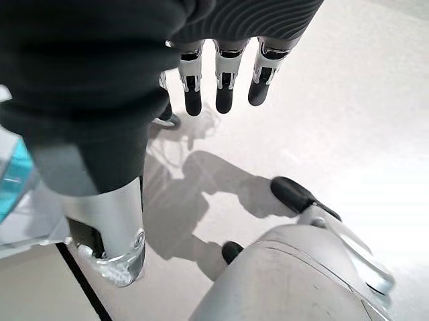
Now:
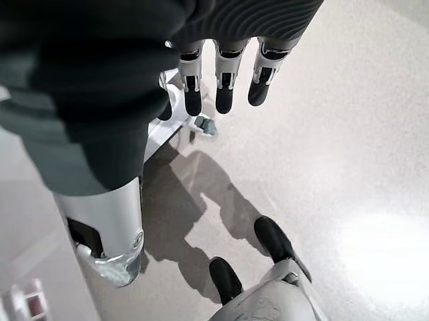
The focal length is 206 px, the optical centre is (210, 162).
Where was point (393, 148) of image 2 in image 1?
[330, 101]
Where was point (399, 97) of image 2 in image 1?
[327, 57]
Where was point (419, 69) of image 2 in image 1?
[339, 28]
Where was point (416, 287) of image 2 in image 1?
[373, 218]
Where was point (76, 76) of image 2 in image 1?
on the gripper
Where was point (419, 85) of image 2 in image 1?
[342, 42]
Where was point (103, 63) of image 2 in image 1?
on the gripper
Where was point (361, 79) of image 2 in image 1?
[294, 49]
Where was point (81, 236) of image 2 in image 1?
on the gripper
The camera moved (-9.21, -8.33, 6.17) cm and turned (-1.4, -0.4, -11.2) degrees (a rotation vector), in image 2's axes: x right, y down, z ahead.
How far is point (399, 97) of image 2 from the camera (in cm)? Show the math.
In image 1: (327, 57)
Lens distortion: small
Corrected for the turn = (327, 57) rotated by (1.4, 0.4, 11.2) degrees = (349, 76)
Shift in x = 349 − 399 = -50 px
Pixels from centre = 349 − 210 = 139 px
Depth = (focal length × move right − pixels from centre × move ahead) ÷ shift = (206 × (-9.21) − 139 × 6.17) ÷ (-50) = (-1897.26 − 857.63) ÷ (-50) = -2754.89 ÷ (-50) = 55.1 cm
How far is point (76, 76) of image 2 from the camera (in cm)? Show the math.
In image 1: it moves with the camera, so can't triangulate
Estimated depth ≈ 4.2 cm
